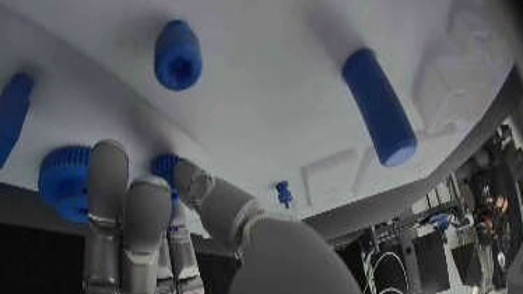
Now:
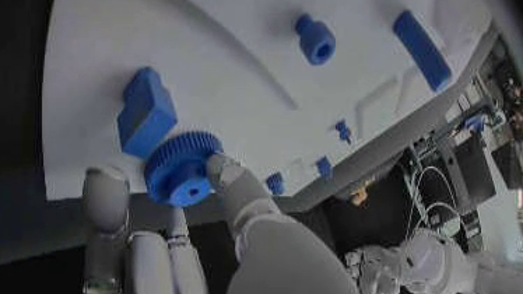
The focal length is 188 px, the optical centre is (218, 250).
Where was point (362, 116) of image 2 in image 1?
[309, 183]
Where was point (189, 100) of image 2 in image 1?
[73, 110]
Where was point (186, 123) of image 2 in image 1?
[80, 135]
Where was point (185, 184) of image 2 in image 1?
[67, 198]
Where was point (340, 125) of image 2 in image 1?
[281, 186]
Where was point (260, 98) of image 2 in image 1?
[162, 126]
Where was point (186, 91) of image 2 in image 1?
[68, 100]
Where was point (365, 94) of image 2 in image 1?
[313, 158]
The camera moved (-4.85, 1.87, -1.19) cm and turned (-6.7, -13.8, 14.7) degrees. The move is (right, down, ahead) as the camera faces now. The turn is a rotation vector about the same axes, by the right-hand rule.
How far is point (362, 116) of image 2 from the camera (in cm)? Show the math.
Same point in image 1: (309, 183)
Lens distortion: too large to triangulate
Estimated depth ≈ 14.6 cm
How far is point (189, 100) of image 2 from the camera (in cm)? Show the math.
Same point in image 1: (73, 110)
Lens distortion: too large to triangulate
Estimated depth ≈ 8.5 cm
